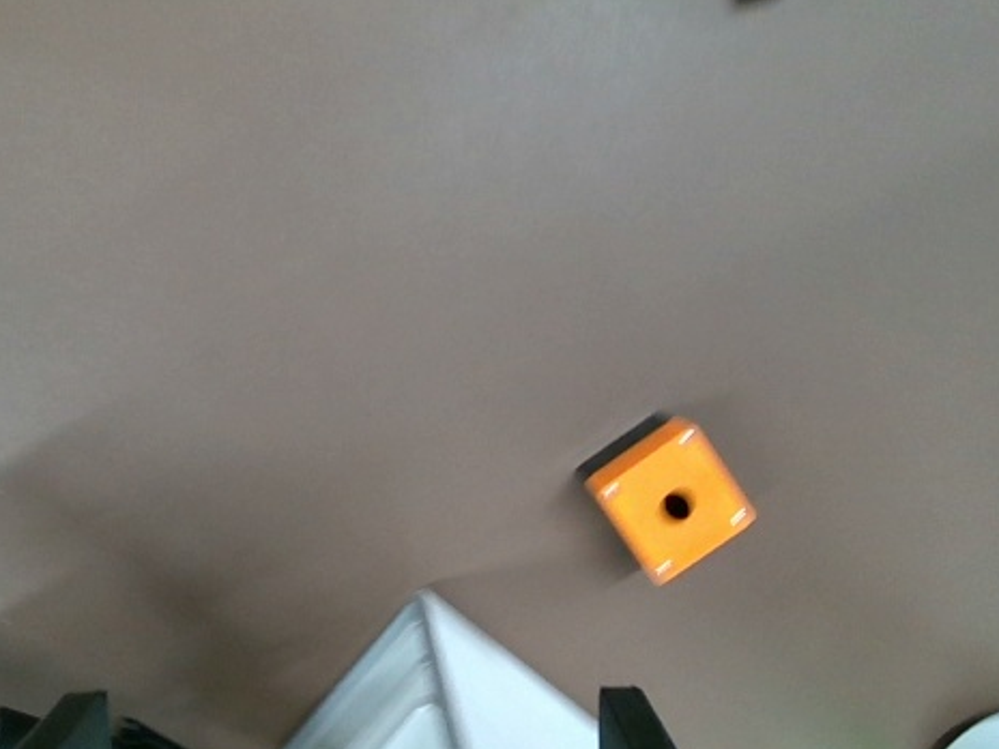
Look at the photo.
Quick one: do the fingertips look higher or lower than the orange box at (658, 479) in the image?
Lower

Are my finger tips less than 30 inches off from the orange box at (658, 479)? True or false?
True

